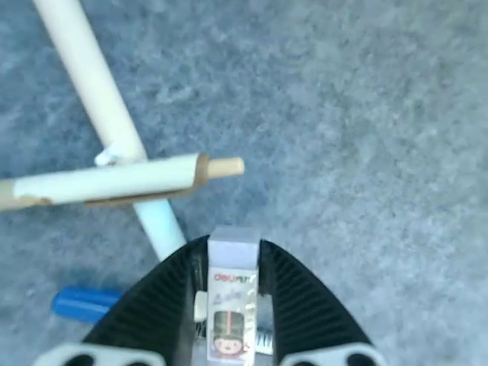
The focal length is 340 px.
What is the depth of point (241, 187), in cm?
13.2
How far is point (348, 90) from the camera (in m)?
0.12
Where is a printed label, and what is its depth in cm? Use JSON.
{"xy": [230, 306], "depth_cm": 11.8}
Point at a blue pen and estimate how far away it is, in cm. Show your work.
Location: (80, 303)
Opposite edges: (85, 321), (87, 287)
Span in pixels = √((87 − 85)² + (321 − 287)²) = 34 px
Real span ≈ 1.3 cm
Distance from the camera = focal length × real span / span in pixels = 340 × 1.3 / 34 = 13.0 cm
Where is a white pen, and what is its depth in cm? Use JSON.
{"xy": [92, 76], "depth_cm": 11.0}
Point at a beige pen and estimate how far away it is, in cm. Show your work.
Location: (107, 184)
Opposite edges: (119, 166), (123, 201)
Span in pixels = √((123 − 119)² + (201 − 166)²) = 35 px
Real span ≈ 1.2 cm
Distance from the camera = focal length × real span / span in pixels = 340 × 1.2 / 35 = 11.7 cm
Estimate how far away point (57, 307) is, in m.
0.14
